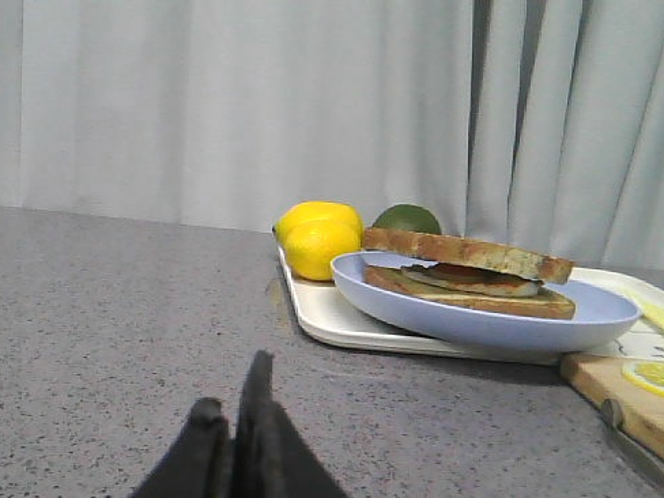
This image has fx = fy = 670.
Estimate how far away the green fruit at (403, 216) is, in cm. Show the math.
True size ≈ 5.3 cm
Opposite edges: (381, 214), (436, 221)
Size in the image = √((436 − 381)² + (221 − 214)²) = 55 px
Distance from the camera = focal length × true size / size in the image = 670 × 5.3 / 55 = 64.6 cm
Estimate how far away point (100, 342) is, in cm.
43.0
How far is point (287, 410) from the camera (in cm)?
36.7
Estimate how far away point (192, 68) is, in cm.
72.9
